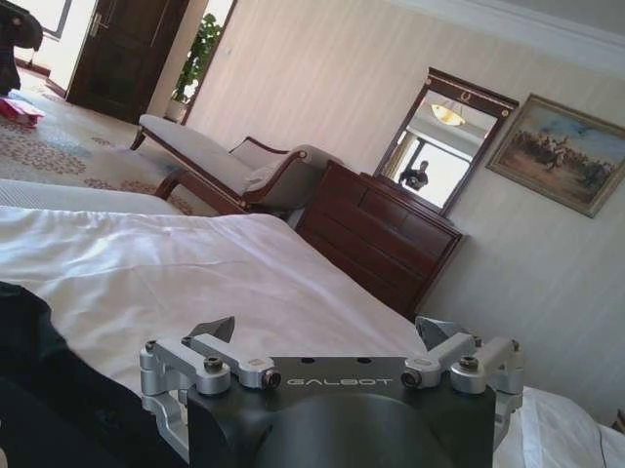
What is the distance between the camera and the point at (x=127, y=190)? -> 282 centimeters
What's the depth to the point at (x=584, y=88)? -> 269 centimeters
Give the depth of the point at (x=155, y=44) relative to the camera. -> 453 centimeters
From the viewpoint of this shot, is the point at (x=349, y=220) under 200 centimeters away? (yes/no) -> No
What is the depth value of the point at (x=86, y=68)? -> 418 centimeters
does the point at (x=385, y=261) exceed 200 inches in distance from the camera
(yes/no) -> No
